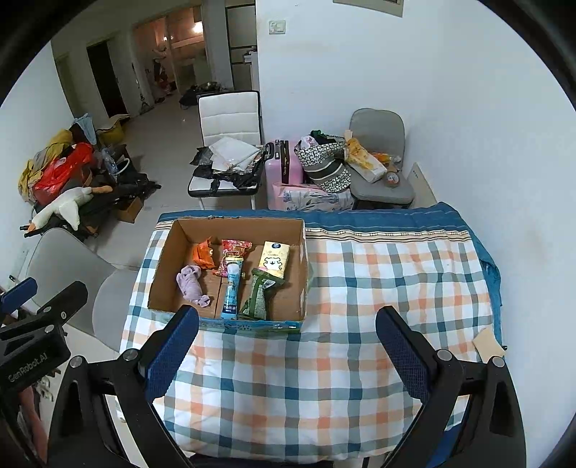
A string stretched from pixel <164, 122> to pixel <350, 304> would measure 142.4 inches.
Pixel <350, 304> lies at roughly 19.8 inches from the camera.
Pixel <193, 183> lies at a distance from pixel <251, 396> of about 45.8 inches.
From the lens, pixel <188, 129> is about 97.2 inches away.
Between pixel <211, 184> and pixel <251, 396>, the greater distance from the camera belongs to pixel <211, 184>.
